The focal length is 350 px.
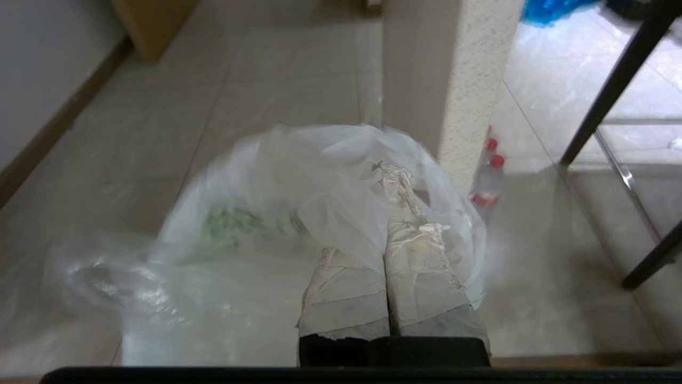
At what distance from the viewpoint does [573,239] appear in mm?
917

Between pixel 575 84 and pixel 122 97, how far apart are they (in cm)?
194.9

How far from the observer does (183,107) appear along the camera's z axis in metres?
1.473

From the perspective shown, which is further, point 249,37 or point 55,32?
point 249,37

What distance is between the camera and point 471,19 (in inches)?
9.01

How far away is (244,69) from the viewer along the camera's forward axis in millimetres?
1651

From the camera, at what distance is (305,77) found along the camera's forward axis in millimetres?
1556

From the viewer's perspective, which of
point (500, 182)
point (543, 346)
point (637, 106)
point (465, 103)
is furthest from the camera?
point (637, 106)

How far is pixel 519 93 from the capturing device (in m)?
1.367

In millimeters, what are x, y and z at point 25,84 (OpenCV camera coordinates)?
(-1164, -398, 1278)

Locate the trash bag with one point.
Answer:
(299, 213)

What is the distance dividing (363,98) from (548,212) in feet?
2.610

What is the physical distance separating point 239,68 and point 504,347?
1.549 meters

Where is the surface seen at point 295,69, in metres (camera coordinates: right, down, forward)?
(-0.213, -0.565, 1.607)

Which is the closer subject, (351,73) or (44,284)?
(44,284)

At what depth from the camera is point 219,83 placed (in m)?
1.586

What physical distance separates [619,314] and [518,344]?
0.257 meters

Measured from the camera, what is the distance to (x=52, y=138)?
1.359m
